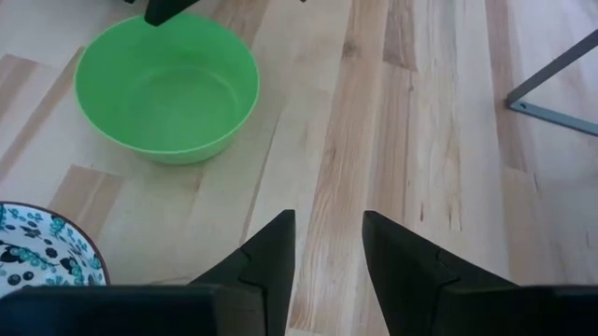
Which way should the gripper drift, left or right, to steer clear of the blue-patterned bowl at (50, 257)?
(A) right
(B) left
(A) right
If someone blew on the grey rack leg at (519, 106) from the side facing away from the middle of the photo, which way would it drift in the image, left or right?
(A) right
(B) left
(B) left
